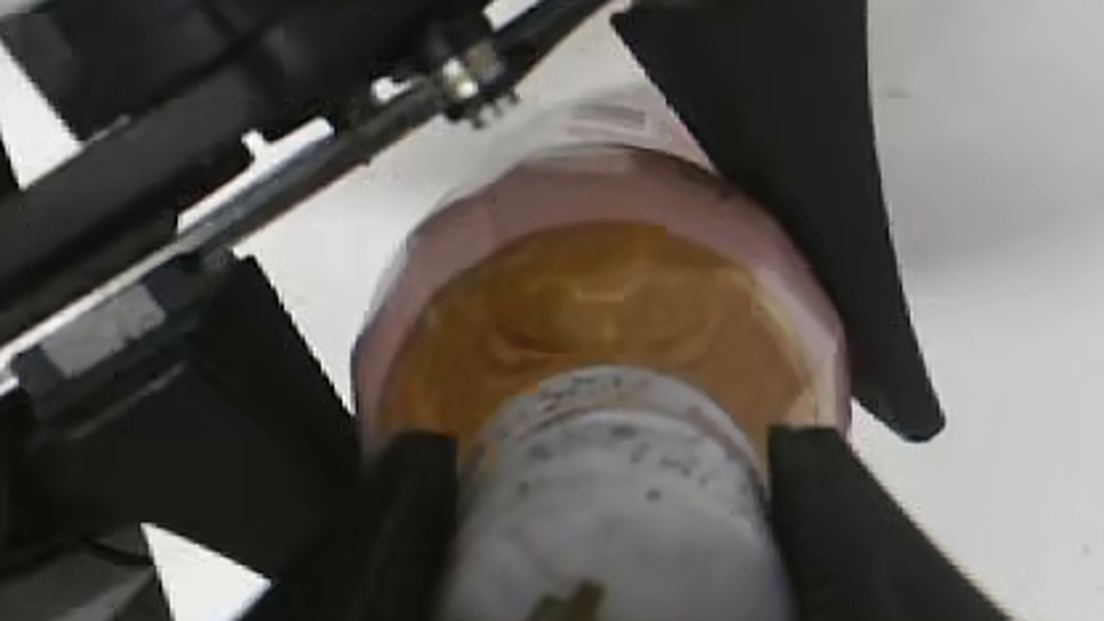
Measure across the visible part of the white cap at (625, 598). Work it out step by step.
True size ≈ 2.6 cm
Edges: (441, 598), (789, 598)
Size in pixels = 789 − 441 = 348 px
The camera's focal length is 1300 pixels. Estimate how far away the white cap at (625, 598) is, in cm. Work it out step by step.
Depth = focal length × true size ÷ size in pixels = 1300 × 2.6 ÷ 348 = 9.7 cm
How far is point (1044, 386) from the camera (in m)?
0.323
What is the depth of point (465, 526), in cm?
10.1
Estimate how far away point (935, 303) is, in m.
0.320
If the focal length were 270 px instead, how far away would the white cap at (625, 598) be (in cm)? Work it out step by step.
Depth = focal length × true size ÷ size in pixels = 270 × 2.6 ÷ 348 = 2.0 cm
